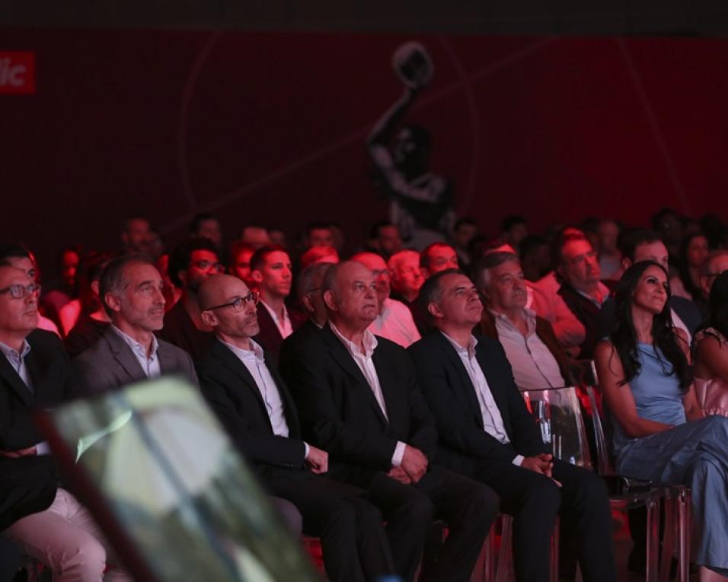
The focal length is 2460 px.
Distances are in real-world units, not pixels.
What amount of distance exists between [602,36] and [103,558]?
1473 centimetres

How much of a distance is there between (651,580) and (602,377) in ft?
3.19

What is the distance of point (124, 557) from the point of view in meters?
2.36

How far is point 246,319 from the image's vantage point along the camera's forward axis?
323 inches

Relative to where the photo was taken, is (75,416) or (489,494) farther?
(489,494)

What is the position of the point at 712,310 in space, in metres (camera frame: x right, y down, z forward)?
(1.36, 0.07, 9.62)

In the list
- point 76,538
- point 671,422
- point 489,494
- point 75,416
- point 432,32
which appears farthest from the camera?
point 432,32

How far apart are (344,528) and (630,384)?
235cm

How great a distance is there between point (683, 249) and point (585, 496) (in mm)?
6426

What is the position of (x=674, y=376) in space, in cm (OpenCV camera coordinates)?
(122, 34, 968)

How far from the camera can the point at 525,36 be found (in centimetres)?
2061

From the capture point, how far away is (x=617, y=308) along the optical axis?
32.1 feet

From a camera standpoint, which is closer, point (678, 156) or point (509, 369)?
point (509, 369)

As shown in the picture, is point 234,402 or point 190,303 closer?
point 234,402

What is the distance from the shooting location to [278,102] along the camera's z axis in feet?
63.9

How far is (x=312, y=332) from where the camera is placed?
28.1 feet

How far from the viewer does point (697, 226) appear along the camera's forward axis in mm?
17297

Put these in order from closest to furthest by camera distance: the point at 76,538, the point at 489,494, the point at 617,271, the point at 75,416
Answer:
the point at 75,416, the point at 76,538, the point at 489,494, the point at 617,271

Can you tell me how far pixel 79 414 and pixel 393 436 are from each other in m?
6.04

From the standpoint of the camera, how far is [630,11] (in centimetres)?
2181

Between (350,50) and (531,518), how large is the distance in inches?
466

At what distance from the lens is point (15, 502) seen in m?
6.84

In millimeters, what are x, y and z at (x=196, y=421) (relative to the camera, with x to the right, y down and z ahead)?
(-181, 141, 2672)
